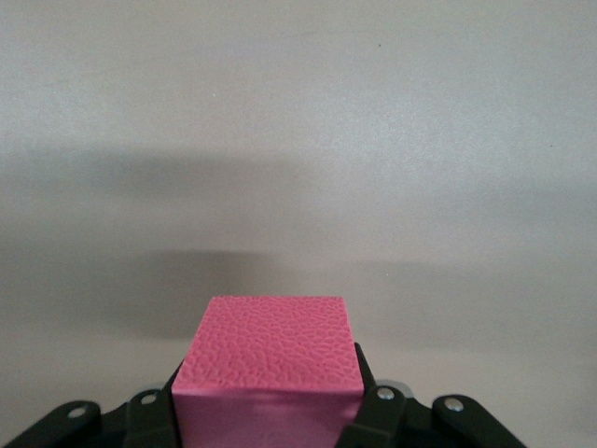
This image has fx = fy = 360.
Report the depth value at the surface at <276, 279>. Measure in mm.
Close to 280 millimeters.

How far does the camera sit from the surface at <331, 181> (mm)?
266 millimeters.

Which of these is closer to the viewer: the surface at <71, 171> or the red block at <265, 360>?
Should be the red block at <265, 360>.

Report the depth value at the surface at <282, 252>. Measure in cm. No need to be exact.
The surface at <282, 252> sits about 28 centimeters away.

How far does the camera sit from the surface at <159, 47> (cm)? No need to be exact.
Depth: 24 centimeters.

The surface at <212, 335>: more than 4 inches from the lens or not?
yep

